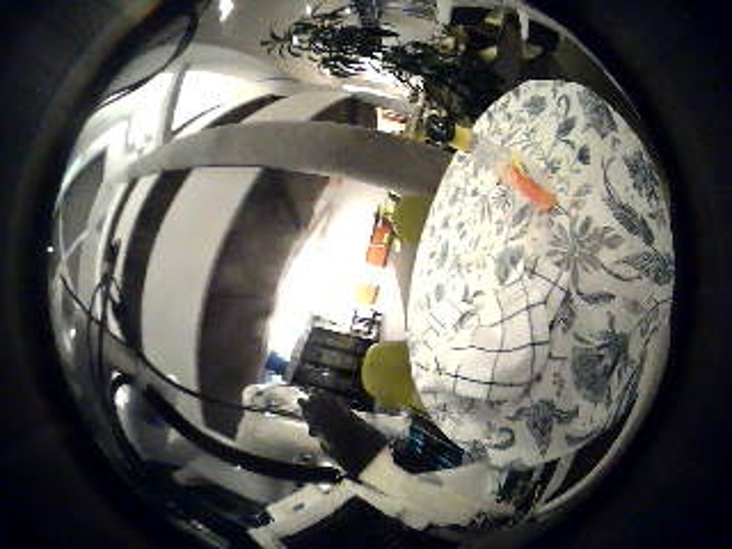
Measure the straight-line distance from point 266,309 to point 488,188. Give it in m.
Answer:
Straight line: 3.081 m.
How far do you reckon point 369,179 is from point 454,335? Give it in m.
Answer:
Estimated: 1.750 m.
depth of point 488,188
Give it in m.
Answer:
0.360 m, roughly.
